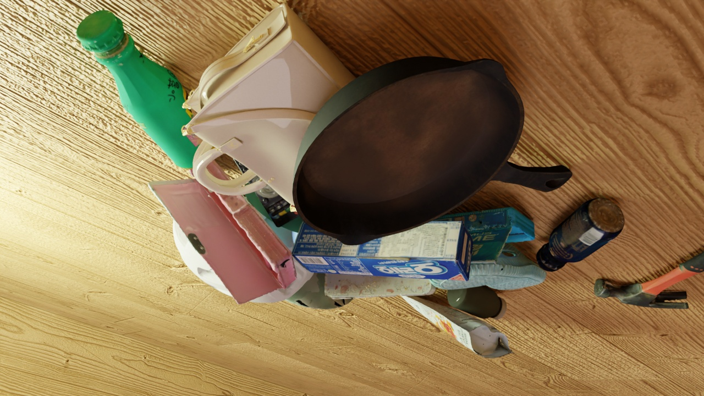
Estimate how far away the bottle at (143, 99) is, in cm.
57.8
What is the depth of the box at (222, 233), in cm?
68.6
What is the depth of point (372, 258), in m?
0.606
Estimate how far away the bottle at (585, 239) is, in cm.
69.0
